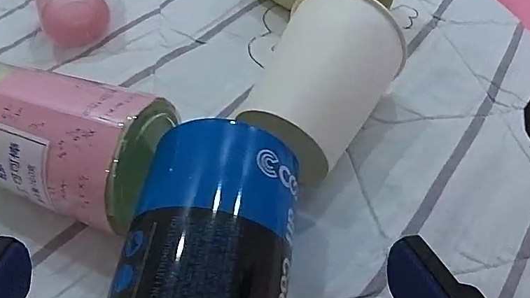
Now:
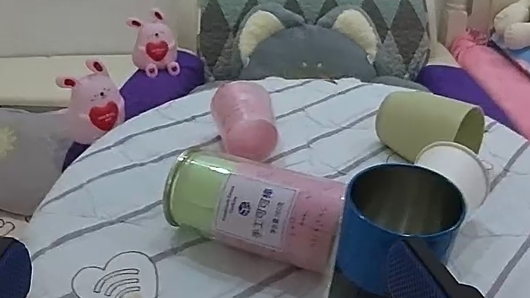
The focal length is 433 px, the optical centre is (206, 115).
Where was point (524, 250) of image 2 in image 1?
[469, 139]
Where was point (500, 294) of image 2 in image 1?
[434, 218]
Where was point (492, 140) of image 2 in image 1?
out of view
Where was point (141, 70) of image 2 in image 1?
out of view
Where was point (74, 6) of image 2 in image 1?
out of view
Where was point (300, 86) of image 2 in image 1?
out of view
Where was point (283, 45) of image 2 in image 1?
out of view
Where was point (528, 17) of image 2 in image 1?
out of view
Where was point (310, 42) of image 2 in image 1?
out of view
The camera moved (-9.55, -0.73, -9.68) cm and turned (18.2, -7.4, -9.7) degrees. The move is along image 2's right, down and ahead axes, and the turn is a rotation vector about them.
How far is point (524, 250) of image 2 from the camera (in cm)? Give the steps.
Match in image 1: (469, 139)
Lens distortion: too large to triangulate
Depth by eye ≈ 27.1 cm
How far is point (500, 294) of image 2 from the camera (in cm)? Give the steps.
Match in image 1: (434, 218)
Lens distortion: too large to triangulate
Depth by eye ≈ 23.9 cm
